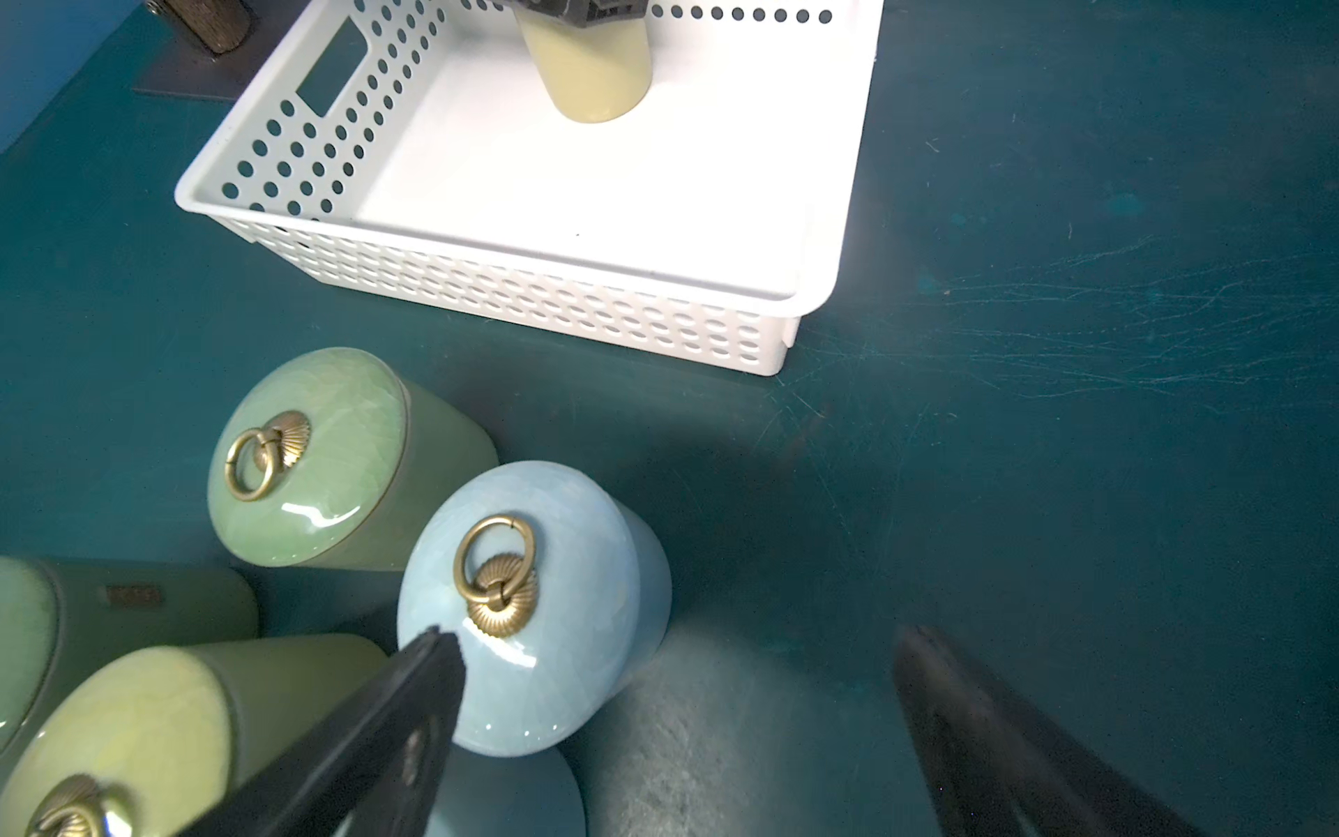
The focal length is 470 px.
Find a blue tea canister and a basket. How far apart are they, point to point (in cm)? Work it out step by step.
Blue tea canister: pixel (537, 570), depth ≈ 14.7 cm
Basket: pixel (397, 158), depth ≈ 35.4 cm
Offset across the image ≈ 27.4 cm
Depth offset = 35.4 − 14.7 = 20.7 cm
Straight-line distance = √(offset across the image² + depth offset²) = √(27.4² + 20.7²) = 34.3 cm
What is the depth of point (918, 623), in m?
0.21
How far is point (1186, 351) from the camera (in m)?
0.23
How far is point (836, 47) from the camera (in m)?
0.32
